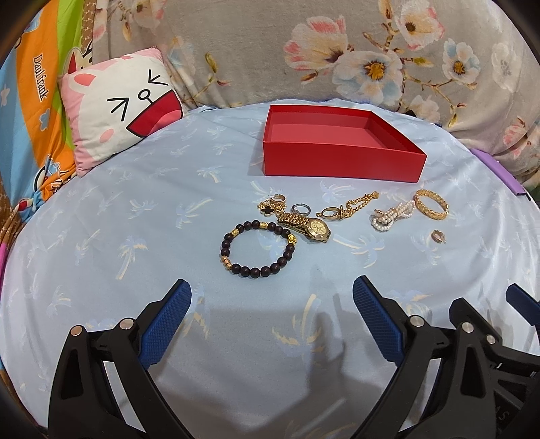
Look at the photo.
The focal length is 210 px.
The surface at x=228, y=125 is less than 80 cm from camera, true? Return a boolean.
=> True
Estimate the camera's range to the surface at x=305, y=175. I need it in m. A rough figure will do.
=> 0.27 m
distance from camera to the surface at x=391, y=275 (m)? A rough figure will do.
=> 0.15 m
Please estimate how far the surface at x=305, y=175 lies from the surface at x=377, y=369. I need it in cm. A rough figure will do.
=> 24 cm
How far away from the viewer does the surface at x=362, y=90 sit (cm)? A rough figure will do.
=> 49 cm
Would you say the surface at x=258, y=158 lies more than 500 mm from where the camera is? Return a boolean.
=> False
